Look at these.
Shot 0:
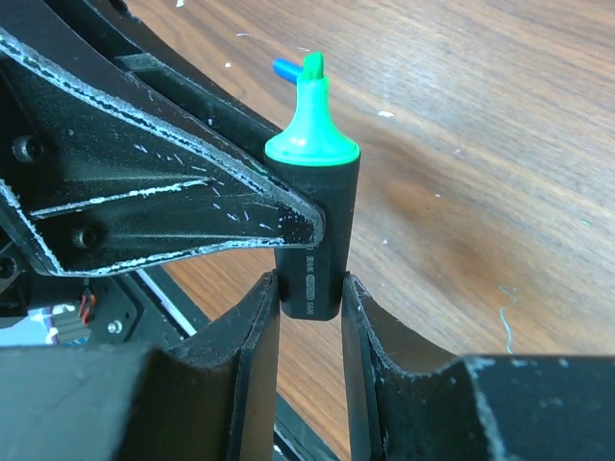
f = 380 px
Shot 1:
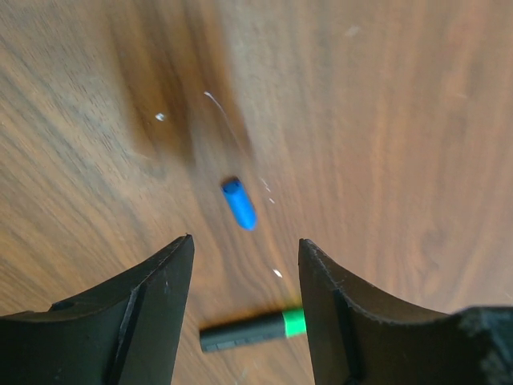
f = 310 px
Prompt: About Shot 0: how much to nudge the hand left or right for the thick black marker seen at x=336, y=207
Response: Right: 0.8 cm.

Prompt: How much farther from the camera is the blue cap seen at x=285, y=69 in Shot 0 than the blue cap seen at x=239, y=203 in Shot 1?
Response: 9.9 cm.

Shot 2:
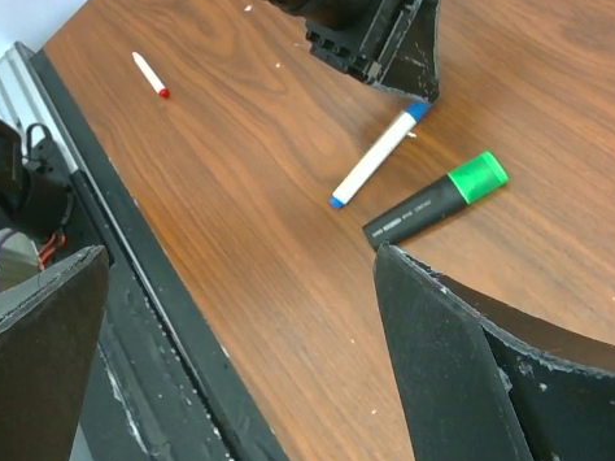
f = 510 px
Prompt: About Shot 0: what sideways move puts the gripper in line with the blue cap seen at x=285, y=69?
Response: Left: 2.1 cm.

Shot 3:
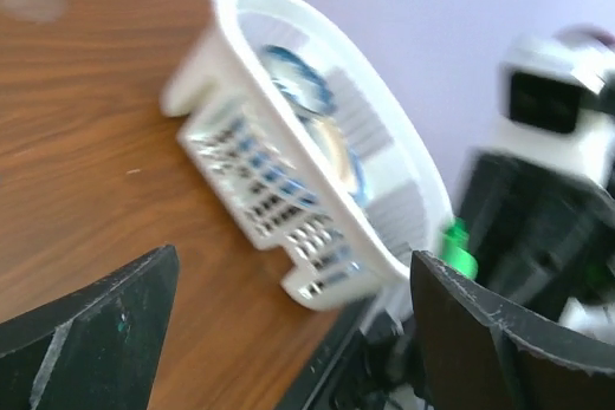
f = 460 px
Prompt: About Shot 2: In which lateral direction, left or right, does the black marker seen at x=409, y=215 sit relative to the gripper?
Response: Right.

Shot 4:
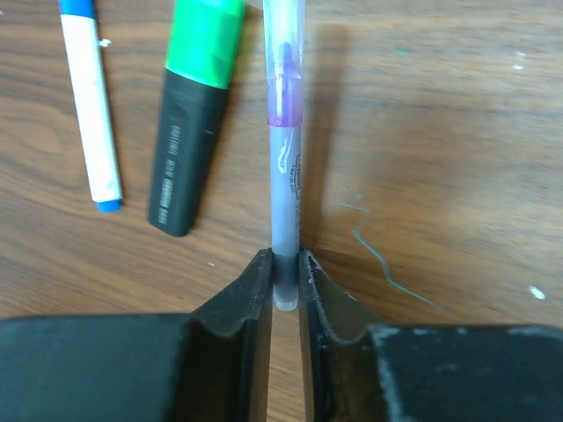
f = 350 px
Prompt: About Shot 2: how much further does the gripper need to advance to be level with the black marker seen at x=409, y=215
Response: ~14.4 cm.

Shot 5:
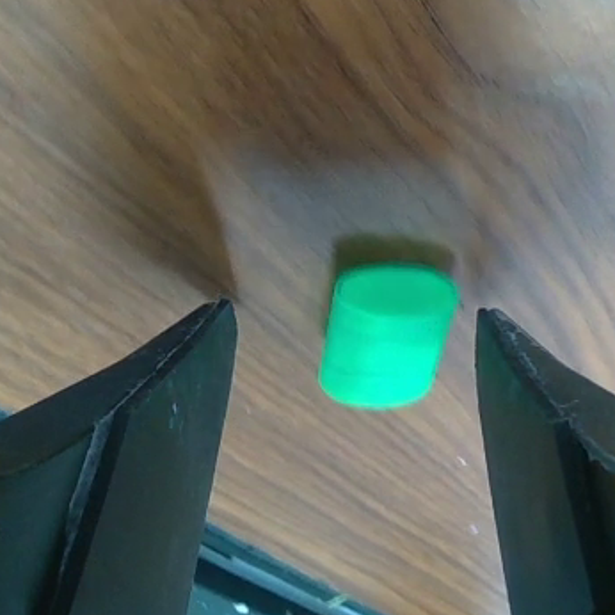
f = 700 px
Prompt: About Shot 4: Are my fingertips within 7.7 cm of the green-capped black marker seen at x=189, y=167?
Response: Yes.

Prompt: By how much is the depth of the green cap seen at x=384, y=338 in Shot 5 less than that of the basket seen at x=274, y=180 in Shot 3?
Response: 36.5 cm.

